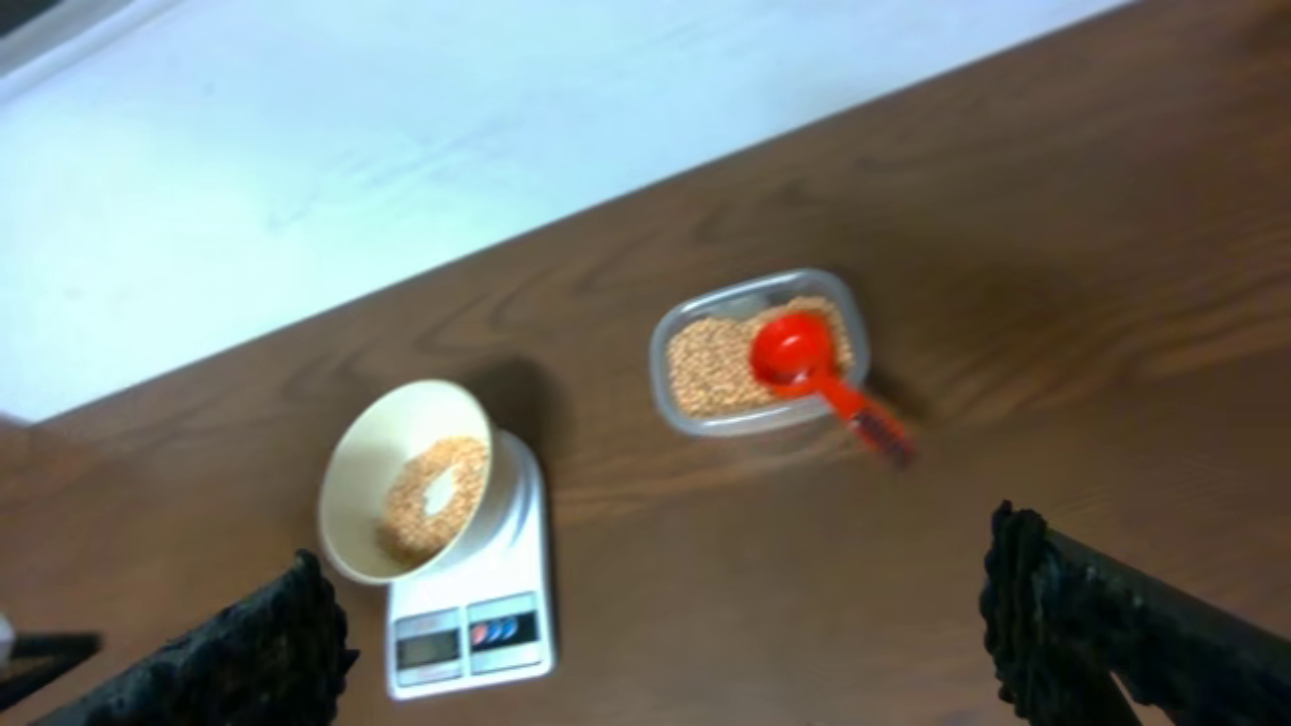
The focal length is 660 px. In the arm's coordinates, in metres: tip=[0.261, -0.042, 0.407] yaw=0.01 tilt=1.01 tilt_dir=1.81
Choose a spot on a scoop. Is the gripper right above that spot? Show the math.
Scoop: at (791, 355)
Going straight down, the gripper lands at: (855, 718)
Gap right in the picture ≈ -0.006 m
Gap up in the picture ≈ 0.244 m
Picture right, in the arm's axes = (cos(yaw), sin(yaw)) = (cos(0.01), sin(0.01)) = (1.000, 0.010)
Picture up, in the arm's axes = (-sin(yaw), cos(yaw)) = (-0.010, 1.000)
Move = gap right * picture right + gap up * picture up = -0.006 * (1.000, 0.010) + 0.244 * (-0.010, 1.000) = (-0.008, 0.244) m
New position = tip + move = (0.261, -0.042) + (-0.008, 0.244) = (0.253, 0.202) m
Length of the move = sqrt((-0.008)^2 + 0.244^2) = 0.244 m
Lined up (within 0.02 m)? 0.244 >= 0.02, so no
